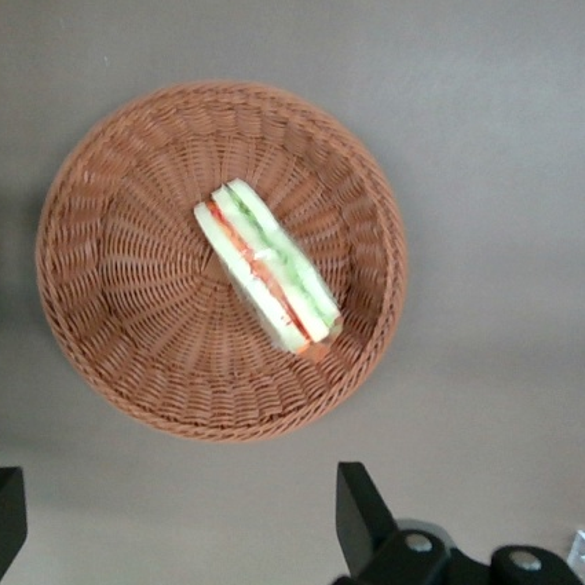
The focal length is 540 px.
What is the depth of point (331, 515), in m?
0.547
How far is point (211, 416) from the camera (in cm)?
47.0
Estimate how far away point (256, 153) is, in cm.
43.3
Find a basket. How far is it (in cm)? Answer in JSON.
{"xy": [127, 329], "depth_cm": 48.2}
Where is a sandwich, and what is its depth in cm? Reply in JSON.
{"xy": [266, 267], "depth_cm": 37.9}
